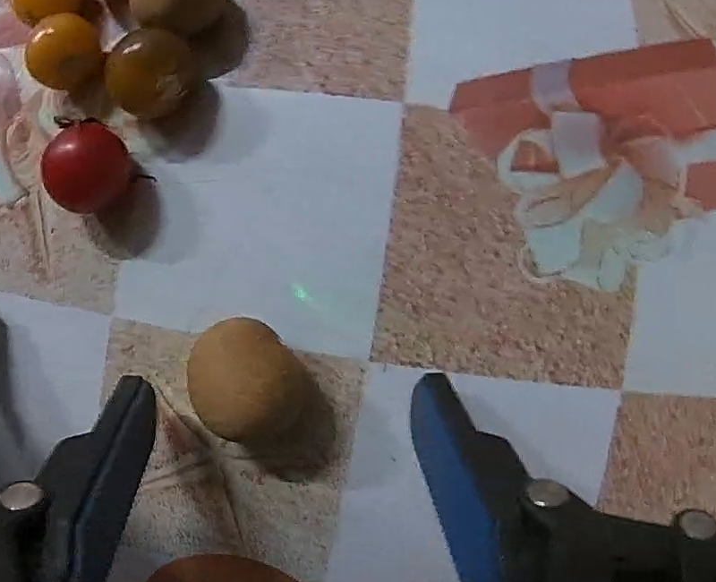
Q1. What's the 3D distance pixel <96, 263> to pixel <98, 159>? Use a full sentence.
A1. Measured in 3D, the distance from pixel <96, 263> to pixel <98, 159> is 0.030 m.

Q2. How far off is pixel <1, 331> from whoever took this picture? Use a full sentence.
A2. The estimated depth of pixel <1, 331> from the camera is 0.132 m.

Q3. Pixel <98, 159> — depth? Use a full sentence.
A3. The depth of pixel <98, 159> is 0.116 m.

Q4. What's the distance from my viewpoint to pixel <700, 199>? Use a full sentence.
A4. As far as I can tell, pixel <700, 199> is 0.130 m from the camera.

Q5. For this image, is pixel <700, 423> less than 0.09 m away from the camera? (Y/N)
A5. N

Q6. I want to know how far pixel <274, 312> is from the camera. Use a full sentence.
A6. The estimated depth of pixel <274, 312> from the camera is 0.131 m.

Q7. depth of pixel <200, 380>
Use a full sentence.
A7. The distance between the lens and pixel <200, 380> is 0.109 m.

Q8. Is pixel <96, 263> in excess of 0.07 m from the lens? (Y/N)
A8. Y

